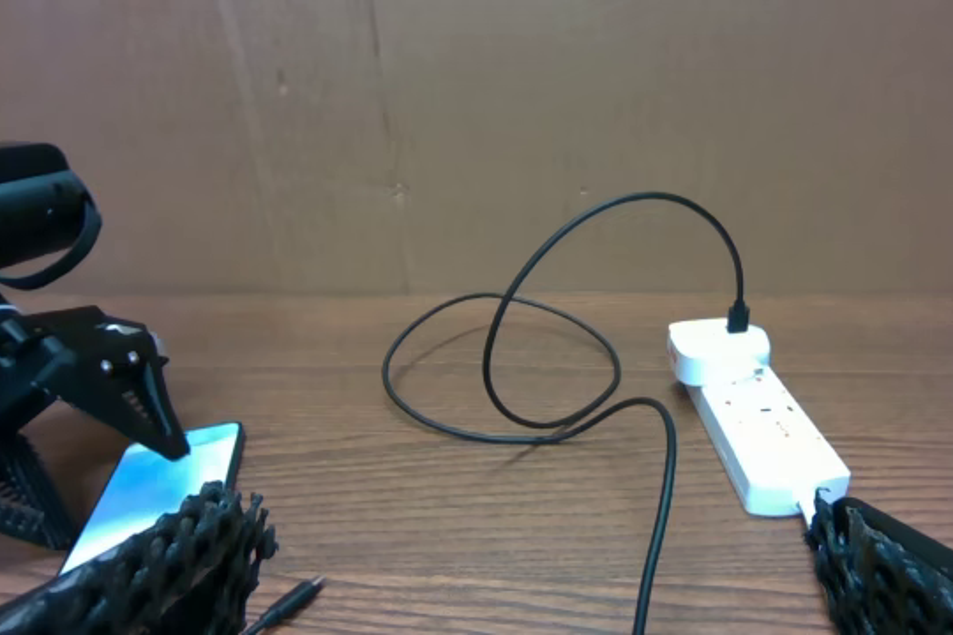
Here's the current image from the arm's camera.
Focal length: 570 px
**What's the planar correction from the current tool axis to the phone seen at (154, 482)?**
Go 24.8 cm to the left and 17.3 cm down.

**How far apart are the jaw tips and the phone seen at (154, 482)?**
Looks like 36.7 cm.

